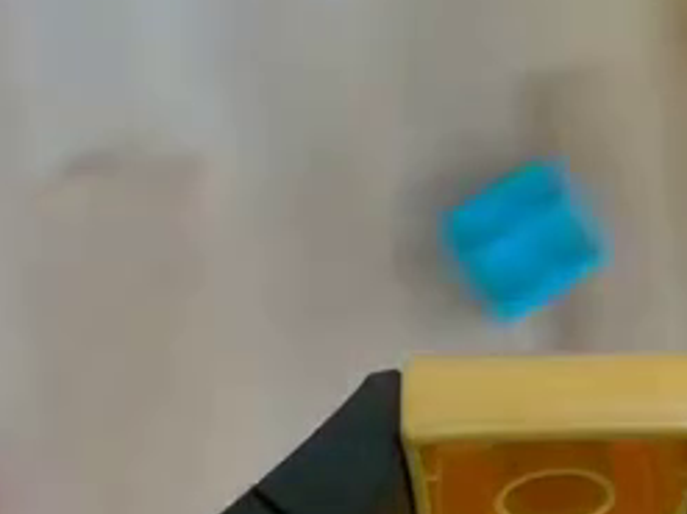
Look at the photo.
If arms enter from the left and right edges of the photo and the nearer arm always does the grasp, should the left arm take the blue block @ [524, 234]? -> no
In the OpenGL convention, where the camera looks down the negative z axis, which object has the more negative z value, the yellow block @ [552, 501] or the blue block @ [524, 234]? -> the blue block
